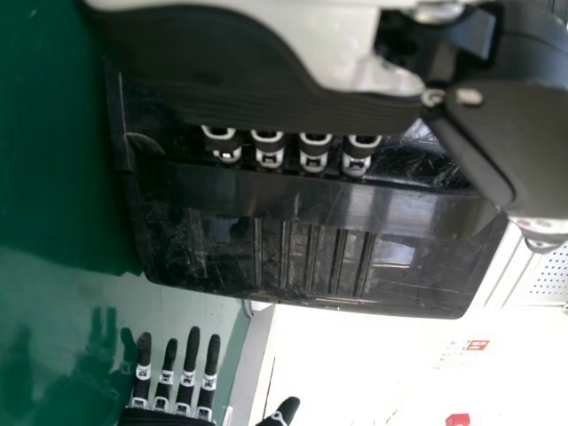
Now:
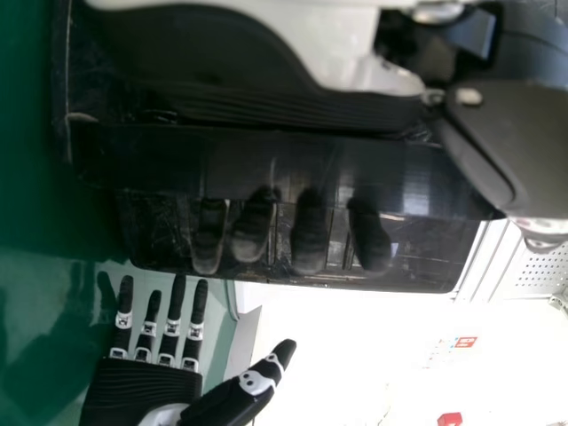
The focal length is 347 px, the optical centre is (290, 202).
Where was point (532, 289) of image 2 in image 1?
[546, 297]
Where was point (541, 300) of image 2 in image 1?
[555, 307]
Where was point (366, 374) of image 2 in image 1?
[378, 372]
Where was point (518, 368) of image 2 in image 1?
[529, 370]
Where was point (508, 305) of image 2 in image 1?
[521, 312]
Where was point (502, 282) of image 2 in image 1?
[516, 290]
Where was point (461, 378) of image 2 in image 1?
[471, 378]
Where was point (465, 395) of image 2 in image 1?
[475, 395]
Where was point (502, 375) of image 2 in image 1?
[513, 376]
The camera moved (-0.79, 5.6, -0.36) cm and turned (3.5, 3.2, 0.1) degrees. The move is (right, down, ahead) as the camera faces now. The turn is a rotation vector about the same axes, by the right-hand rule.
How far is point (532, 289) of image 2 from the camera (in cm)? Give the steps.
Match in image 1: (546, 297)
Lens distortion: too large to triangulate
Depth ~ 67.2 cm
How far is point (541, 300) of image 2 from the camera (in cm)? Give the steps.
Match in image 1: (555, 307)
Lens distortion: too large to triangulate
Depth ~ 68.3 cm
